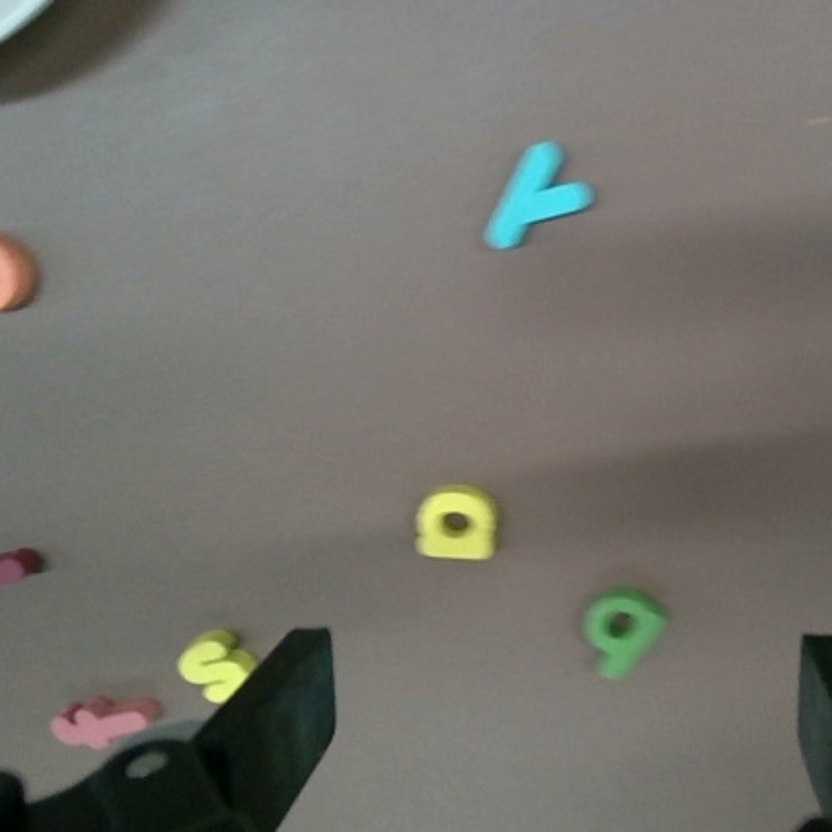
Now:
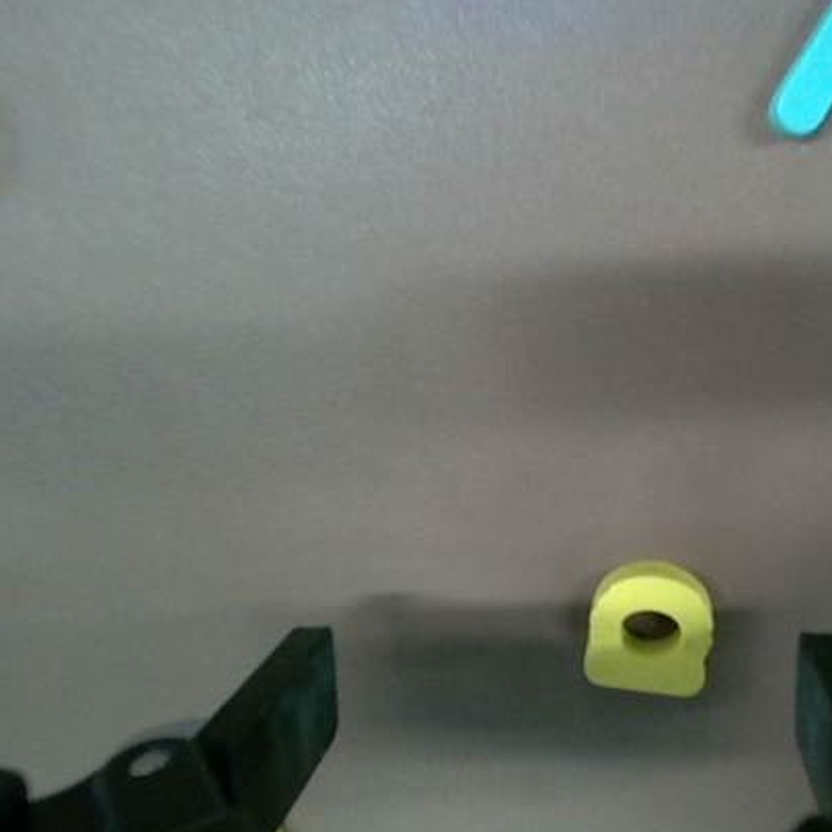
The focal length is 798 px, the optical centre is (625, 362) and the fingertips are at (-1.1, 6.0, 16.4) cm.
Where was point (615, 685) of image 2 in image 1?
[439, 555]
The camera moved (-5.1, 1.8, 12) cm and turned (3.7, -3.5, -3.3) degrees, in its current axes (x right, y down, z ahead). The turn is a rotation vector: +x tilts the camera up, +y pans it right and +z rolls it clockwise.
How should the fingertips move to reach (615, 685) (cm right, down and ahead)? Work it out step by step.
Same point in image 1: (439, 555)
Lens distortion: small
With the camera's turn undone = (439, 555) rotated by (-3.7, 3.5, 3.3) degrees = (475, 598)
Disparity in x = 475 - 615 = -140 px
Pixels from centre = 475 - 625 = -150 px
Depth = (focal length * move right - pixels from centre * move ahead) / disparity = (798 * (-5.1) - (-150) * 12) / (-140) = (-4069.8 - (-1800)) / (-140) = -2269.8 / (-140) = 16.2 cm
Right of the camera = (x - centre x) * depth / focal length = (615 - 625) * 16.2 / 798 = -0.2 cm
Down from the camera = (y - centre y) * depth / focal length = (685 - 362) * 16.2 / 798 = 6.6 cm
From the fingertips = (right, down, depth) - fingertips = (-0.2, 6.6, 16.2) - (-1.1, 6.0, 16.4) = (0.9, 0.6, -0.2) cm
Between the fingers? yes
